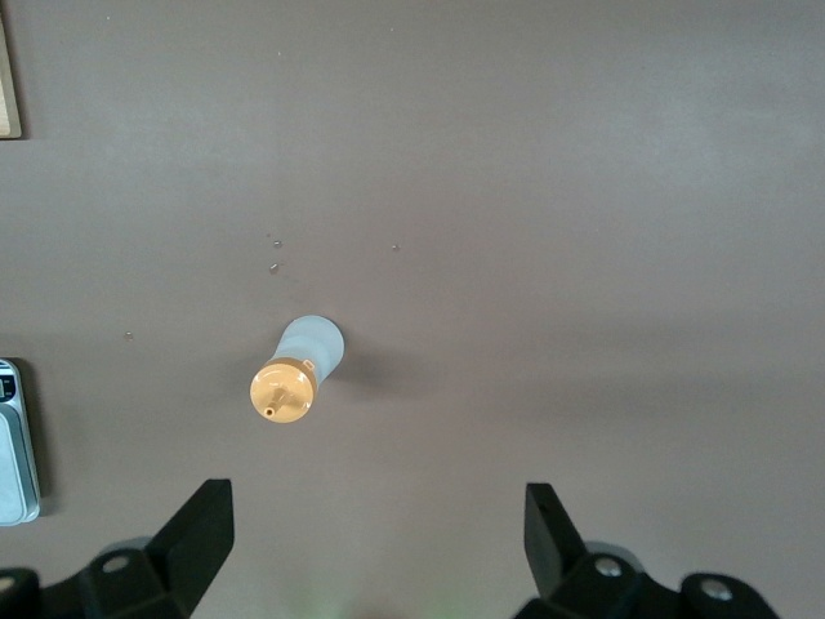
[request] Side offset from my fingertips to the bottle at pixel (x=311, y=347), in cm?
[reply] left by 8.7 cm
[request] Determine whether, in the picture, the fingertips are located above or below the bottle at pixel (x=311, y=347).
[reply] below
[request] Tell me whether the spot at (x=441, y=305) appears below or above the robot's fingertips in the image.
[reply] above
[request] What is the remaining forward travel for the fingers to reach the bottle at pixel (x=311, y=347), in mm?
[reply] 318 mm
